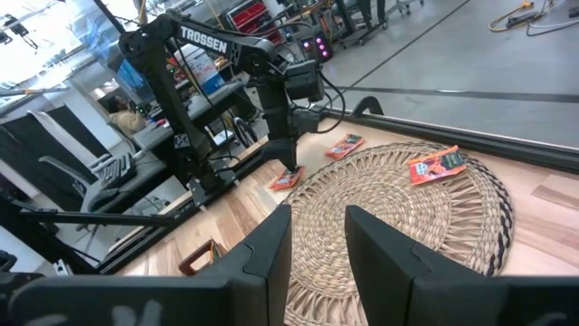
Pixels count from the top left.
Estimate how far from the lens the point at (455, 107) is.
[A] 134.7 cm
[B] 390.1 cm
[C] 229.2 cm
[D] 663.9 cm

C

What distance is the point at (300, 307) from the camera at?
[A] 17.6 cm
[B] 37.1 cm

B

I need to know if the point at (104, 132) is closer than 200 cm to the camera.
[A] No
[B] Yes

A

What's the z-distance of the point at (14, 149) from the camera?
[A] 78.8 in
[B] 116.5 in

B

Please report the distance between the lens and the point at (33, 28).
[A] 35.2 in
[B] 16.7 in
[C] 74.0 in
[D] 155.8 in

D

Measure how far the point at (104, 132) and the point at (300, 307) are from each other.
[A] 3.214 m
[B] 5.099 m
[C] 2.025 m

B

